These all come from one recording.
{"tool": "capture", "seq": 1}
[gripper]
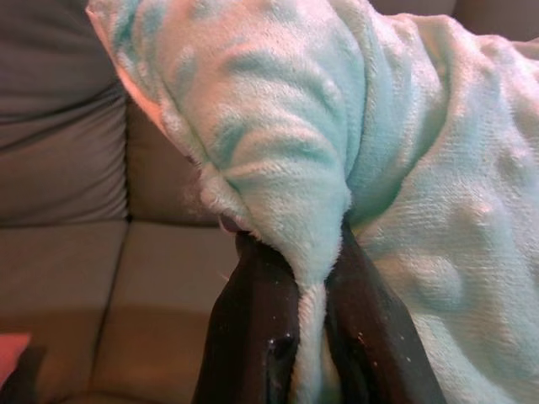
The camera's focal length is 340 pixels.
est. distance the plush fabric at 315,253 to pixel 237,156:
27 mm.
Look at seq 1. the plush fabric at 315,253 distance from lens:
65 mm.
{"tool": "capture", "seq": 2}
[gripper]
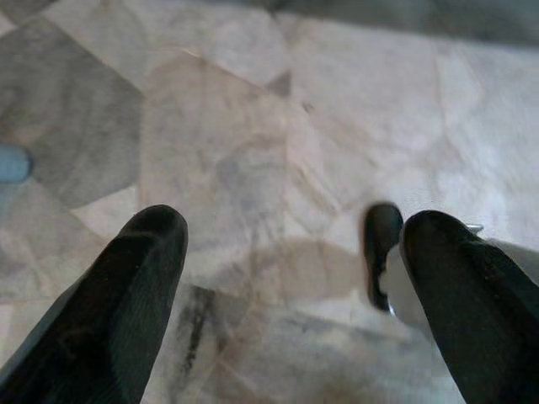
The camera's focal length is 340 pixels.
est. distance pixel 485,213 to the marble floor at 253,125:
456 mm.
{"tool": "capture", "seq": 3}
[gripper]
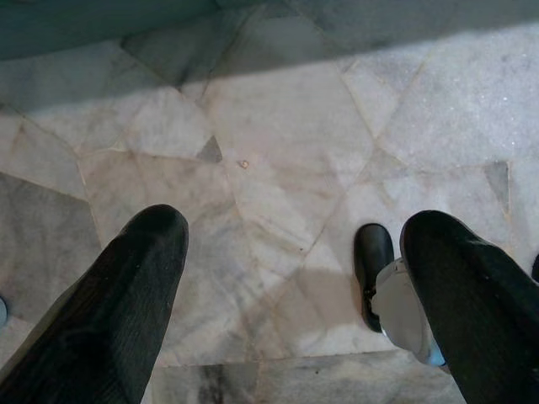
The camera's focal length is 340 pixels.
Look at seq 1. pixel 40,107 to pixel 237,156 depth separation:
444 mm.
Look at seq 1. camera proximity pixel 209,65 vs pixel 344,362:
Pixel 344,362.
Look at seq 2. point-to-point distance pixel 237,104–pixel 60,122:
460 mm.
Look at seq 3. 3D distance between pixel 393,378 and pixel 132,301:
697 mm.
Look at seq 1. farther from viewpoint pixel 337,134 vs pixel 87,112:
Pixel 87,112.
